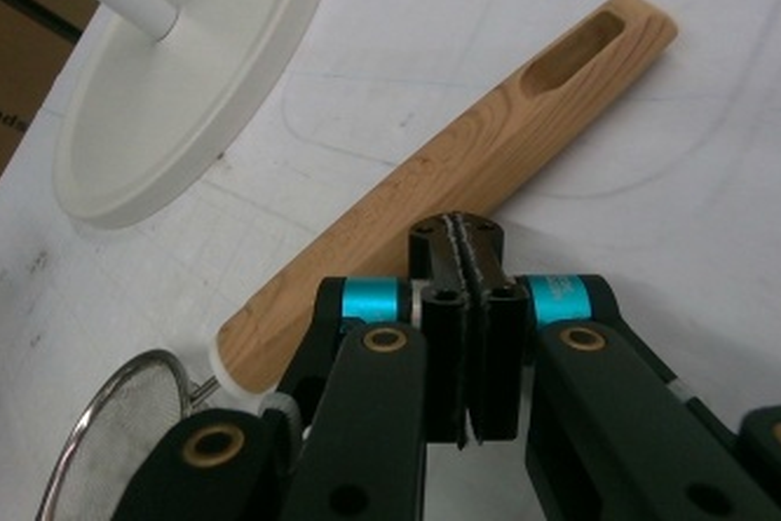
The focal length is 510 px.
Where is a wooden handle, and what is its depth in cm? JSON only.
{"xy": [517, 127], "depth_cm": 9.6}
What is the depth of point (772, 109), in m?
0.086
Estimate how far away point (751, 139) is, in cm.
8.6
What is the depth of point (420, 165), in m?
0.097
